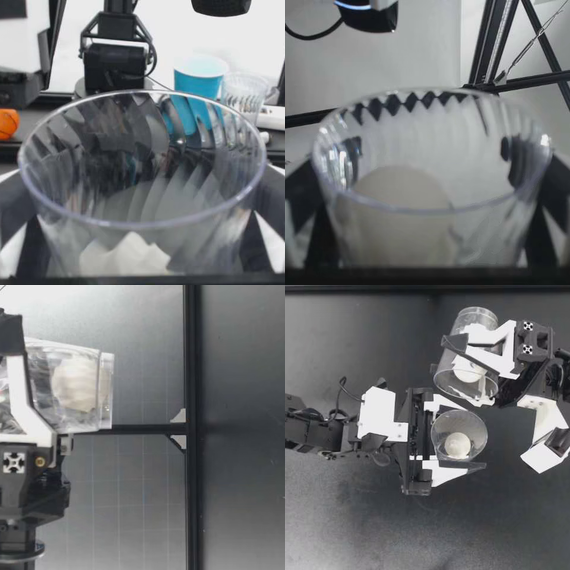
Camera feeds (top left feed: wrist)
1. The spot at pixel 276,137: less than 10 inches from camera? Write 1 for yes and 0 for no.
0
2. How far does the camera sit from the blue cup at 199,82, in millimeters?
593 millimeters
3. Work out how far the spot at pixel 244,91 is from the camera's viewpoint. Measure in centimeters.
60 centimeters
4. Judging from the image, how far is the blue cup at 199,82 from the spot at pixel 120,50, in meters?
0.15 meters
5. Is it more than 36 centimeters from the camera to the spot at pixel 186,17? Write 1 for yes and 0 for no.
1
